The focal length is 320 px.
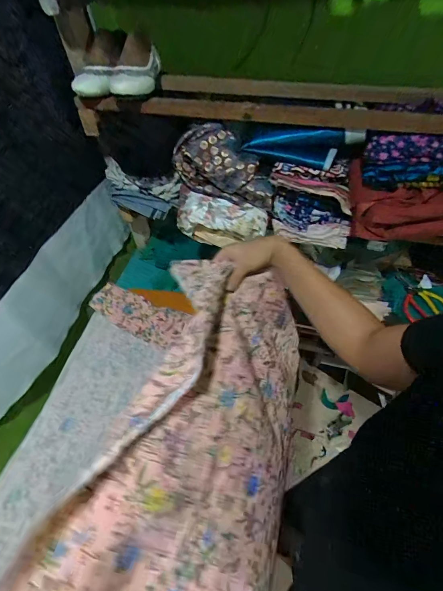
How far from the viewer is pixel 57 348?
86.0cm

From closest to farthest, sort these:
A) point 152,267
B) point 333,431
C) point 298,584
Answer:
1. point 298,584
2. point 152,267
3. point 333,431

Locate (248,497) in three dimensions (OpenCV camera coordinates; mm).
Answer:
(34, 259, 412)

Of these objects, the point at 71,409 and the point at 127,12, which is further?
the point at 127,12

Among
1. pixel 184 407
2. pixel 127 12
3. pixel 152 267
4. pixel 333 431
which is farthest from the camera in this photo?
pixel 333 431

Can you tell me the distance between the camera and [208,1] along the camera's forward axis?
0.607 meters

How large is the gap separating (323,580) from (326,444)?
0.660m

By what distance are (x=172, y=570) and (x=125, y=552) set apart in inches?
2.52

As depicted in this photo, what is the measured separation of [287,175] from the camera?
688 millimetres

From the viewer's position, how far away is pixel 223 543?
0.371m

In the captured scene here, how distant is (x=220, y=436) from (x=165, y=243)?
2.571 ft

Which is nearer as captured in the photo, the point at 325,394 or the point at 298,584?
the point at 298,584

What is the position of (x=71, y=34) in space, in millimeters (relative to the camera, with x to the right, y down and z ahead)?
(-308, -536, 652)

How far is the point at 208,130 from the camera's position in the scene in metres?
0.659

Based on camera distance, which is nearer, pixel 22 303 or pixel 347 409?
pixel 22 303

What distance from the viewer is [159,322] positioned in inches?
30.56

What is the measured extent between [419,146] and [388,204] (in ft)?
0.362

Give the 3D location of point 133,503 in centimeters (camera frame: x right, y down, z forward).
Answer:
(-8.6, 20.2, 31.3)

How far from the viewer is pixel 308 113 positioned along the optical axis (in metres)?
0.601

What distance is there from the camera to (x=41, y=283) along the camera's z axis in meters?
0.824

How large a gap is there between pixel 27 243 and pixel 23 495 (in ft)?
1.629

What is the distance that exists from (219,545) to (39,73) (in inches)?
35.48

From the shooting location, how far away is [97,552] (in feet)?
0.935
